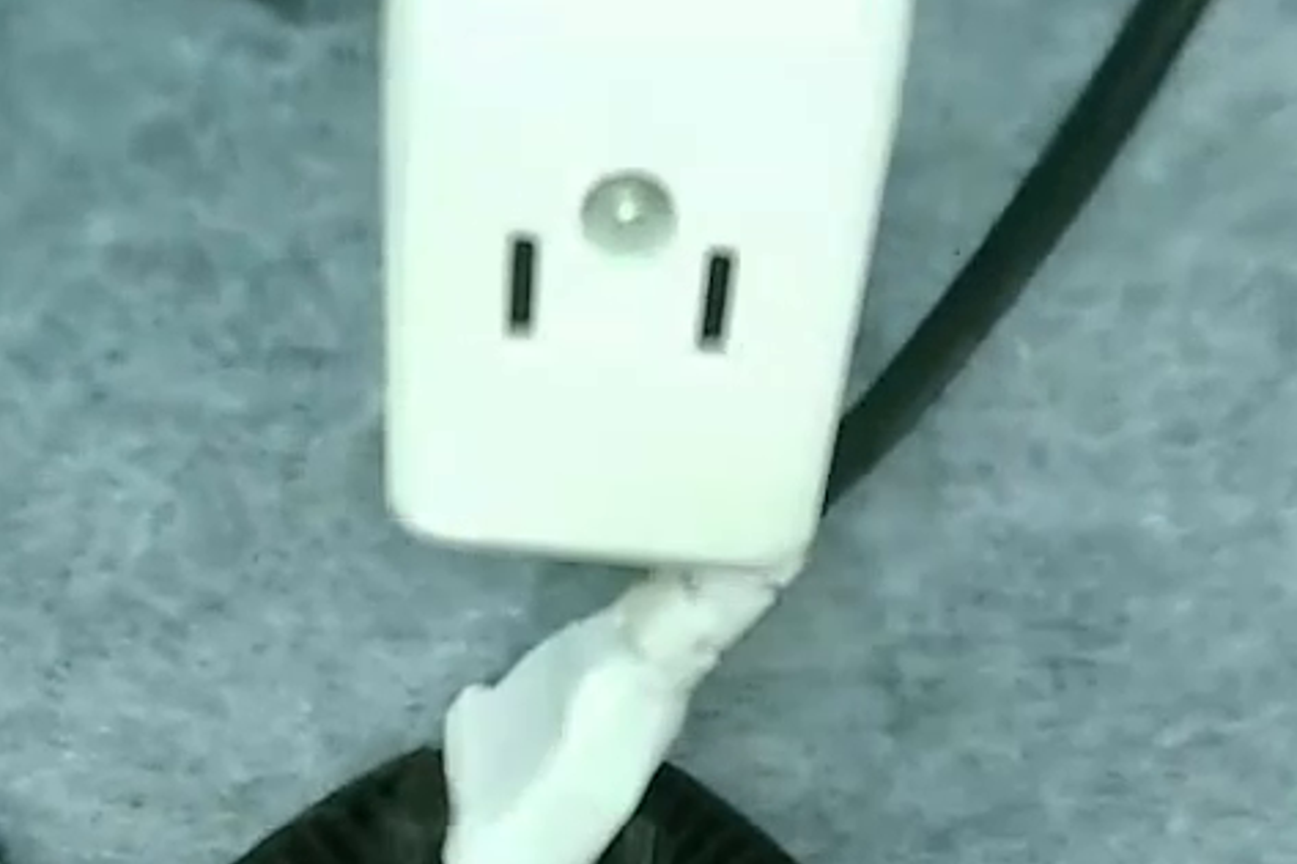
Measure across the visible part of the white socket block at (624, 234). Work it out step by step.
True span ≈ 3.0 cm
Endpoints: (385, 234), (873, 234)
Span in pixels = 873 − 385 = 488 px
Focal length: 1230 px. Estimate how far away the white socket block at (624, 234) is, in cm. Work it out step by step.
Depth = focal length × true span ÷ span in pixels = 1230 × 3.0 ÷ 488 = 7.6 cm
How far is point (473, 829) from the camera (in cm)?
10.8
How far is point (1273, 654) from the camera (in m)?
0.117
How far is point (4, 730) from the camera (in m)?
0.130
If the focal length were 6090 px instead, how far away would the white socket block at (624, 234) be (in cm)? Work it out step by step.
Depth = focal length × true span ÷ span in pixels = 6090 × 3.0 ÷ 488 = 37.4 cm
